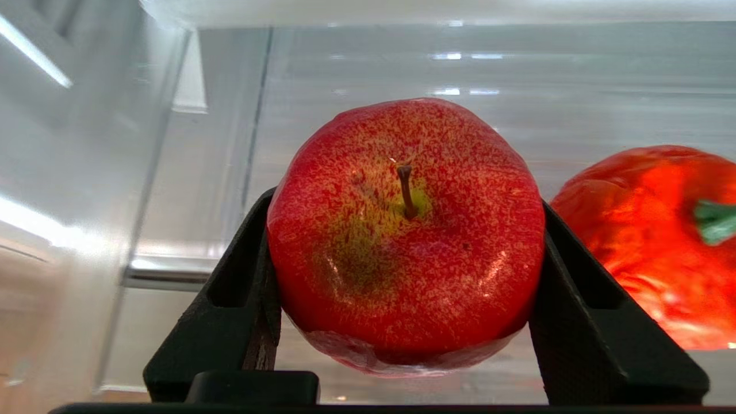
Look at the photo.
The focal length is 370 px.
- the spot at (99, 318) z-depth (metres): 0.220
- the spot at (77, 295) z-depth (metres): 0.225
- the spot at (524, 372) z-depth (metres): 0.211
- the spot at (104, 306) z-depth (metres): 0.223
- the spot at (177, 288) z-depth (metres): 0.227
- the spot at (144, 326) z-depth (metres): 0.219
